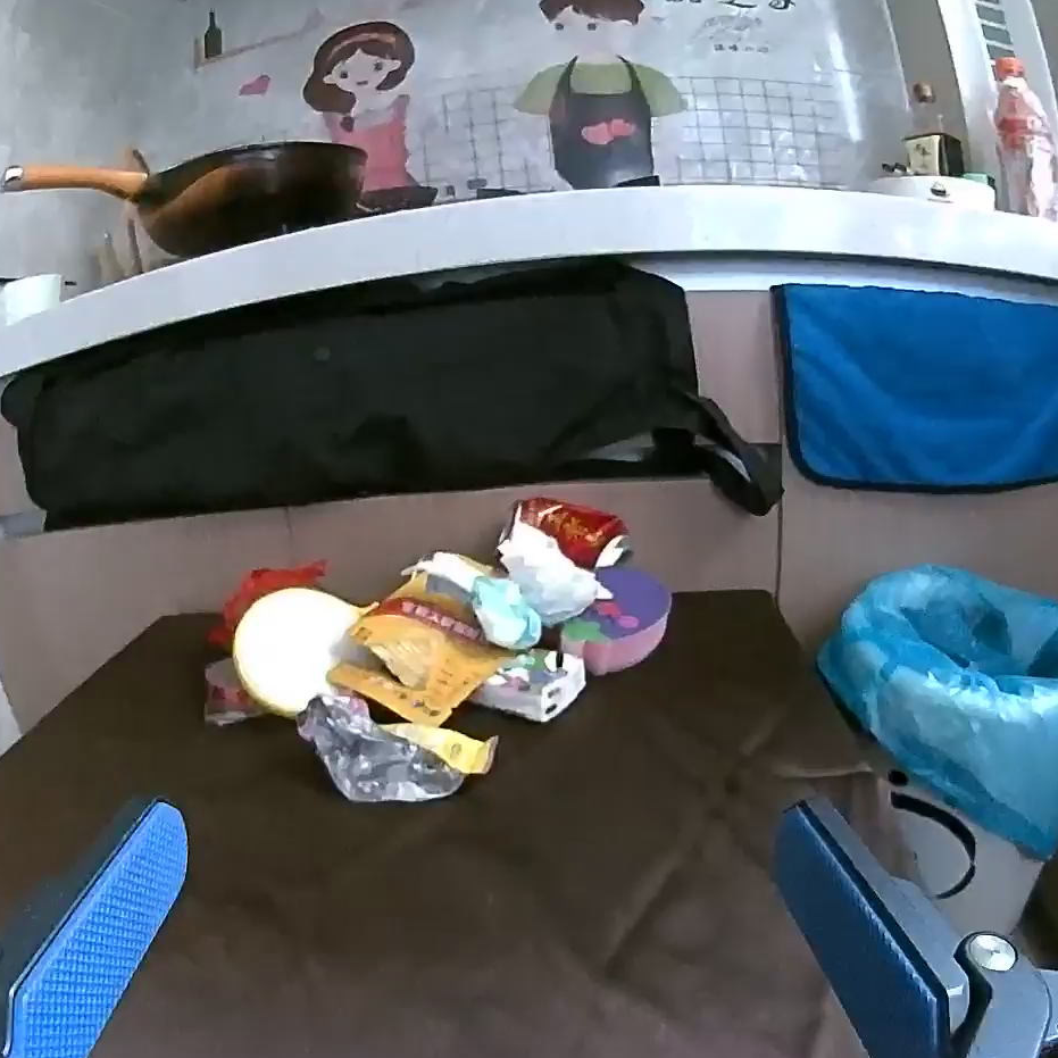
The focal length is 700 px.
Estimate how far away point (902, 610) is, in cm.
49.3
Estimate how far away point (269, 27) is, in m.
0.90
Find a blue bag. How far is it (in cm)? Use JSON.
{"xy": [973, 691], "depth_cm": 36.5}
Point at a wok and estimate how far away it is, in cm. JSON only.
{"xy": [251, 191], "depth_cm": 70.0}
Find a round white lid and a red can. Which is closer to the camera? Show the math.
Round white lid: pixel (291, 648), depth ~ 46.8 cm
Red can: pixel (569, 526), depth ~ 55.0 cm
Comparison: 46.8 < 55.0
Closer to the camera: round white lid
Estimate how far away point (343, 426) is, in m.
0.56
